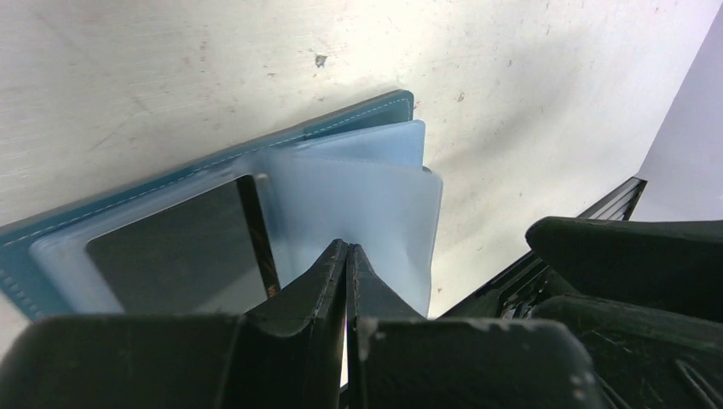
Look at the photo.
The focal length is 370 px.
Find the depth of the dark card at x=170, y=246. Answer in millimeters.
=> Looks like 124 millimeters.
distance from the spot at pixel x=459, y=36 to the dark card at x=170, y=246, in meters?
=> ~0.157 meters
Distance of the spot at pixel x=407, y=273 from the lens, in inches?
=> Approximately 7.7 inches.
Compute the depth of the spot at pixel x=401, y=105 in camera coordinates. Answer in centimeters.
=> It's about 16.8 centimeters away.
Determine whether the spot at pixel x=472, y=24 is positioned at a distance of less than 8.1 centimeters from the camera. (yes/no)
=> no
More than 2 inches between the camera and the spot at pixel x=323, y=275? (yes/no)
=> yes
